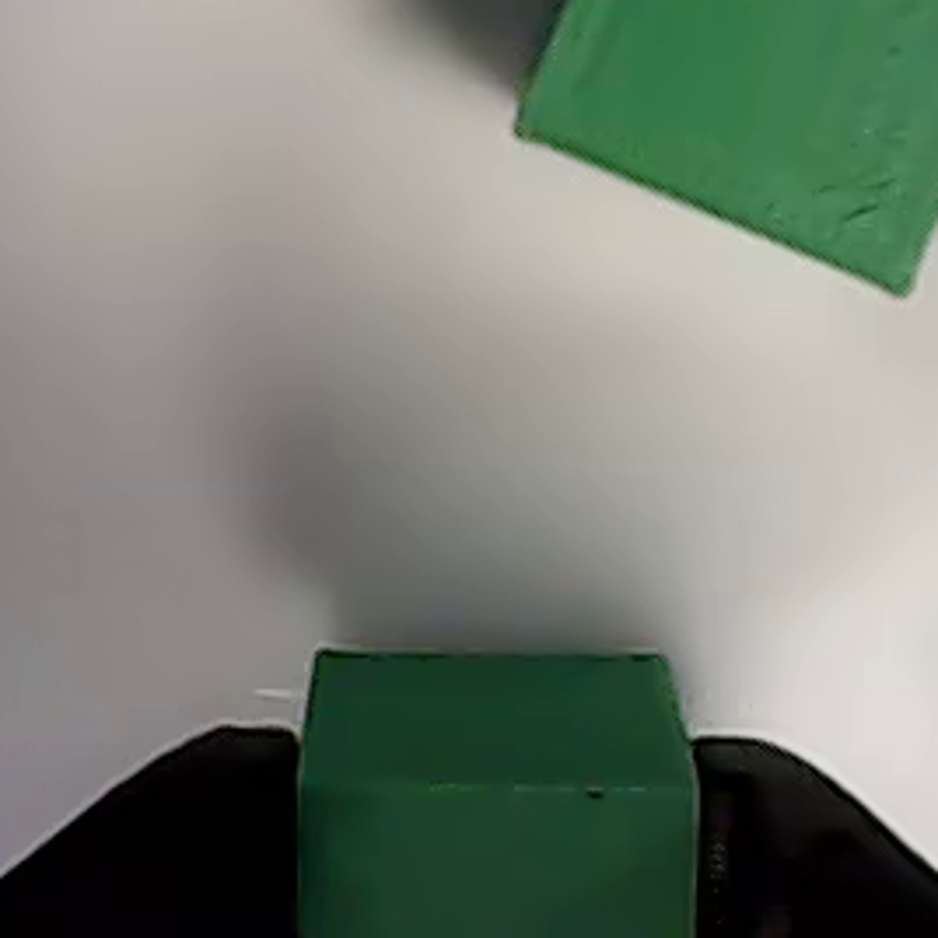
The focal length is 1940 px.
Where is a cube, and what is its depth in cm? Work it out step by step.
Position in the image: (495, 803)
Edge pixels: (299, 894), (694, 894)
Apparent size = 694 - 299 = 395 px
Actual size ≈ 2.1 cm
Distance = focal length * actual size / apparent size = 1940 * 2.1 / 395 = 10.3 cm
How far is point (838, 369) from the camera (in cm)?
10.9
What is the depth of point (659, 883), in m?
0.097
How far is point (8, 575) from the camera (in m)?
0.113
